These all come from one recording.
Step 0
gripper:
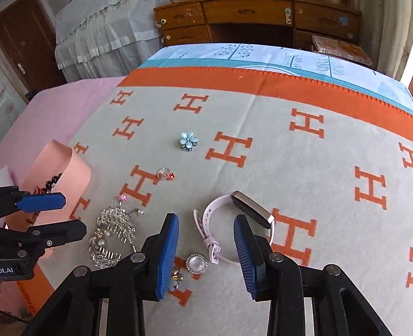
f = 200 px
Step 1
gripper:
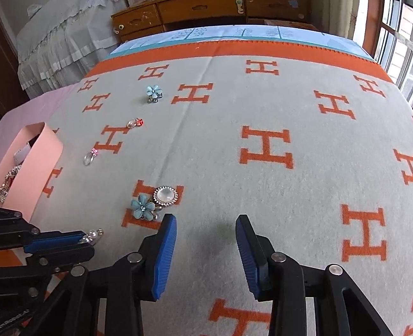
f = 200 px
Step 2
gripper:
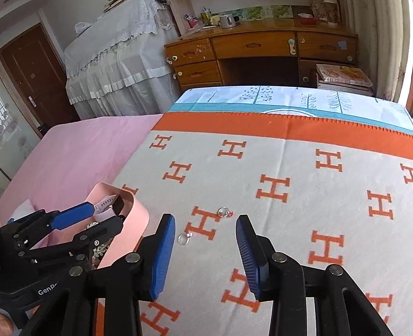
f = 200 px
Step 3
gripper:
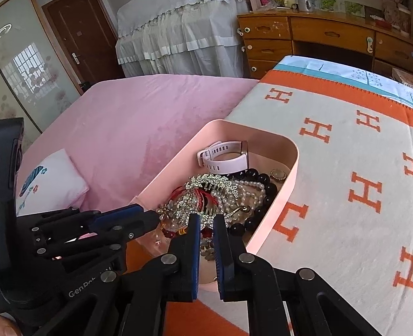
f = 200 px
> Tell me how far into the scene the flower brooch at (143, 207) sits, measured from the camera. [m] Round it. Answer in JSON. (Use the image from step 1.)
{"estimate_m": 0.15}
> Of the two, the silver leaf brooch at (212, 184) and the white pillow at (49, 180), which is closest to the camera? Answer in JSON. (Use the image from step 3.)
{"estimate": "silver leaf brooch"}
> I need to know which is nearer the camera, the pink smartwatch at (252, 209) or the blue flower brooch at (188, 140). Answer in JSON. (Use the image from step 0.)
{"estimate": "pink smartwatch"}
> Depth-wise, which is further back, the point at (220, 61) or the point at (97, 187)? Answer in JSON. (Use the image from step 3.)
{"estimate": "point at (220, 61)"}
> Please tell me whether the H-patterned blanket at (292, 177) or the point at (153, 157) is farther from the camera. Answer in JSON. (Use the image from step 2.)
{"estimate": "point at (153, 157)"}
